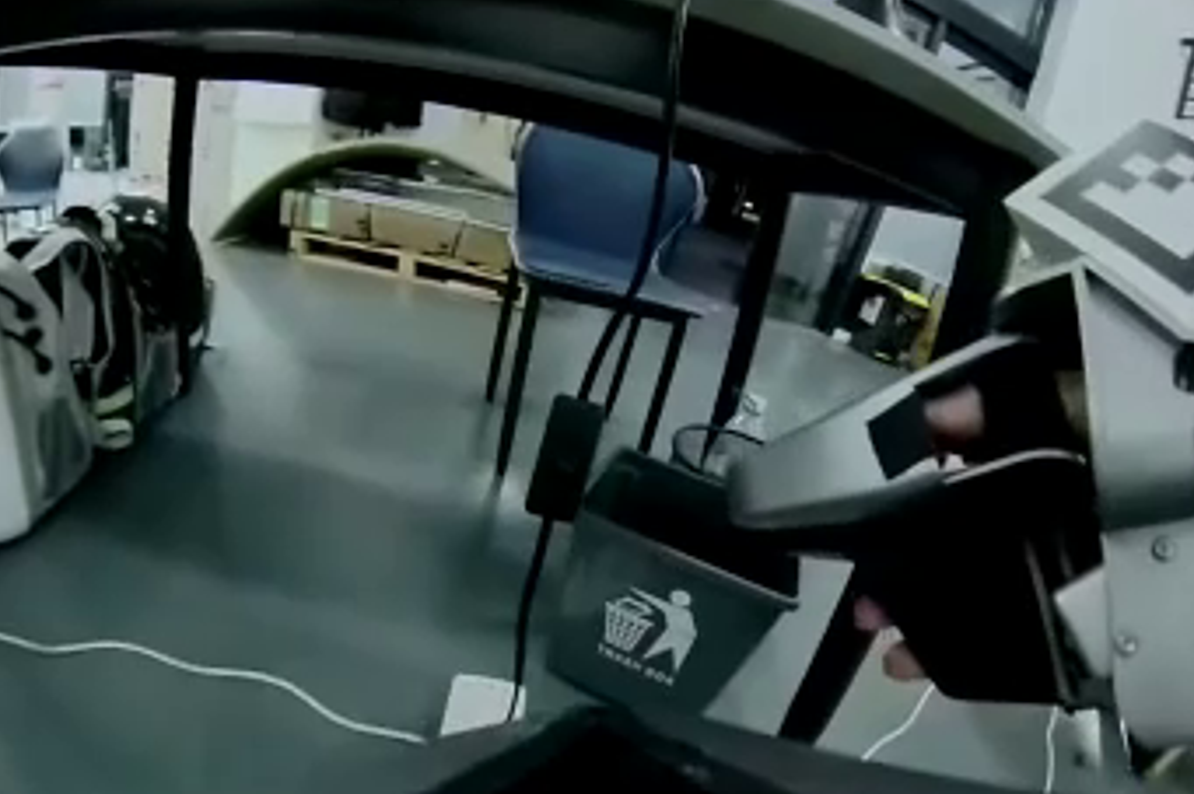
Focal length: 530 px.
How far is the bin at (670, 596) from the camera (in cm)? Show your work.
Physical size: about 22.3 cm
Edge pixels: (573, 559), (769, 625)
Size in the image = sqrt((769 - 573)^2 + (625 - 559)^2) = 207 px
Depth = focal length * physical size / size in the image = 530 * 22.3 / 207 = 57.1 cm
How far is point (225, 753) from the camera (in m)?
0.481
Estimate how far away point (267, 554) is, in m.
0.743
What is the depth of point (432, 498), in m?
0.965
